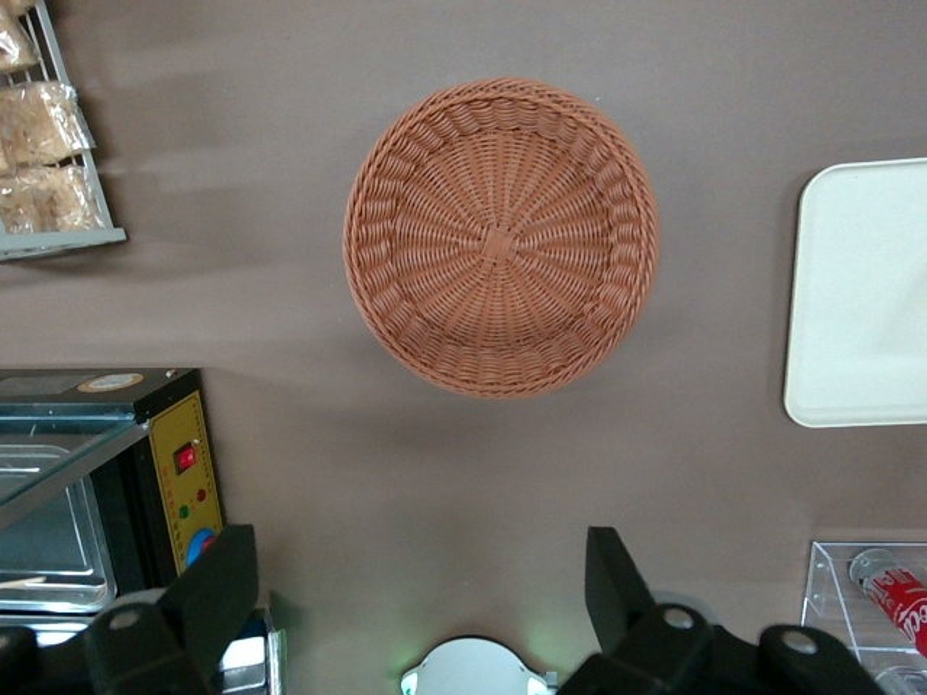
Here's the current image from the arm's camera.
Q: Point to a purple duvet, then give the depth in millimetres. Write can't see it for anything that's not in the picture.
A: can't see it
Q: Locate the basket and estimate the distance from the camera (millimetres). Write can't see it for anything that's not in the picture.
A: (x=498, y=239), 561 mm
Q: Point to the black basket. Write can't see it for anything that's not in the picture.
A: can't see it
